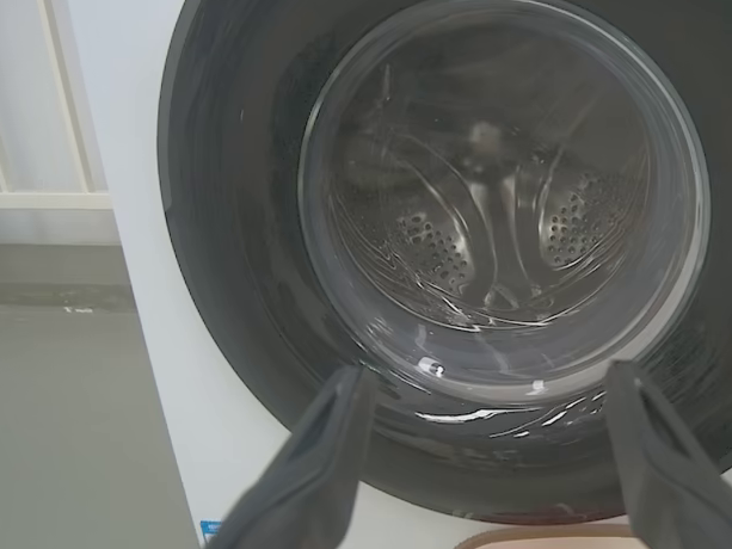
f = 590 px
1. Depth of the surface at (149, 285) from the viewer in cm?
54.3 cm from the camera.
2. Depth of the surface at (189, 179) from the viewer in cm?
46.6 cm from the camera.
3. Depth of the surface at (351, 162) from the viewer in cm?
49.4 cm from the camera.
4. Depth of the surface at (505, 466) from the viewer in cm?
48.9 cm from the camera.
5. Depth of the surface at (381, 16) from the viewer in cm?
41.4 cm from the camera.
6. Depth of the surface at (291, 115) from the viewer in cm?
45.7 cm from the camera.
